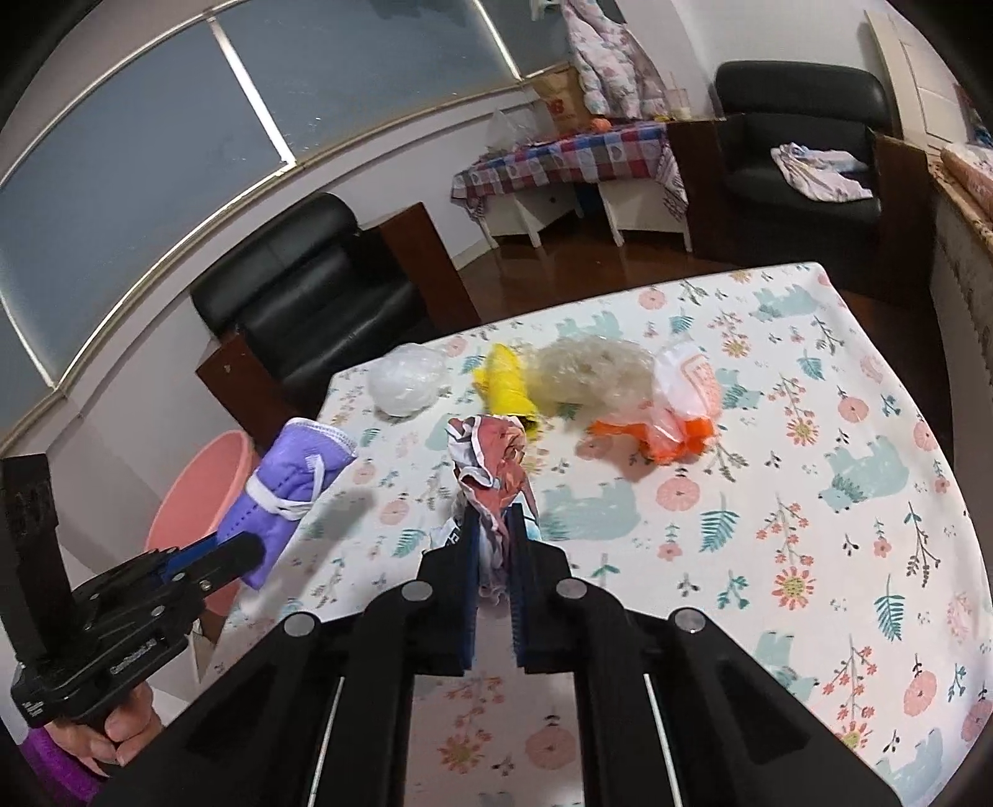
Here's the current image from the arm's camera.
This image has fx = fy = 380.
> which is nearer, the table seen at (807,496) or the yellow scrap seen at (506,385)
In this photo, of the table seen at (807,496) and the yellow scrap seen at (506,385), the one closer to the camera is the table.
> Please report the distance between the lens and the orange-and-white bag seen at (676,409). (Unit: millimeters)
The estimated depth of the orange-and-white bag seen at (676,409) from the camera is 173 mm.
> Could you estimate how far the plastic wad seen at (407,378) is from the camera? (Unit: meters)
The plastic wad seen at (407,378) lies at roughly 0.294 m from the camera.
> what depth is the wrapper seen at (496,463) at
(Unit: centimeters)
From where the picture was taken, the wrapper seen at (496,463) is about 13.0 cm away.
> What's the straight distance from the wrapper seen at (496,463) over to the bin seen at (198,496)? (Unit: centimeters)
The estimated distance from the bin seen at (198,496) to the wrapper seen at (496,463) is 50.4 cm.
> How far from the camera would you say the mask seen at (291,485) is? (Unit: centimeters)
The estimated depth of the mask seen at (291,485) from the camera is 16.7 cm.
